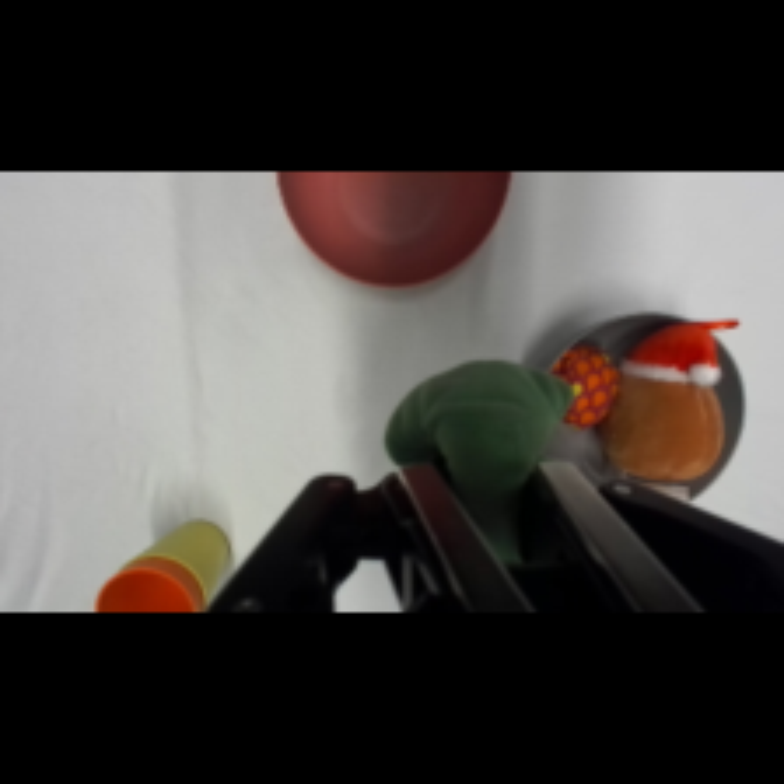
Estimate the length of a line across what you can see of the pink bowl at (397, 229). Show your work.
Real span ~ 15.0 cm
Edge pixels: (299, 229), (491, 229)
Apparent span = 491 - 299 = 192 px
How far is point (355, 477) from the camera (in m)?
0.422
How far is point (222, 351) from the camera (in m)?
0.395
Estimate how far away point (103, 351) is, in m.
0.393
